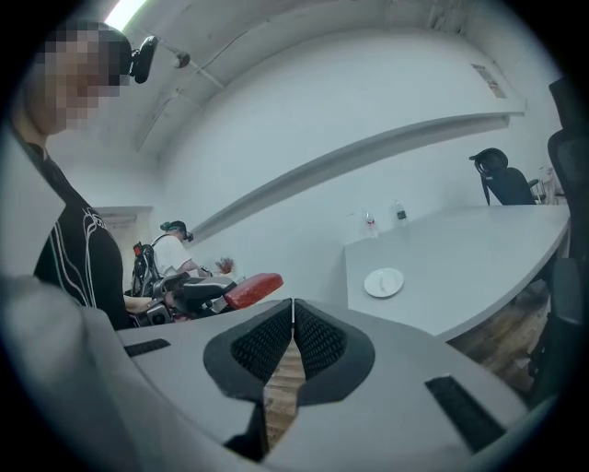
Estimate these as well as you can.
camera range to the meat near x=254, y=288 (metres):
0.145
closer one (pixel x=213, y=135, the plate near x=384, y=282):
plate near x=384, y=282
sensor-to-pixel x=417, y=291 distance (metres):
0.284
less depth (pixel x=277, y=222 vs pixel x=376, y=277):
pixel x=376, y=277
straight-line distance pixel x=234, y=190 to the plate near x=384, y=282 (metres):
1.382
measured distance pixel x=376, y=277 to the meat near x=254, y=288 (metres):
0.457
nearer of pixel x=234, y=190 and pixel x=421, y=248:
pixel x=421, y=248
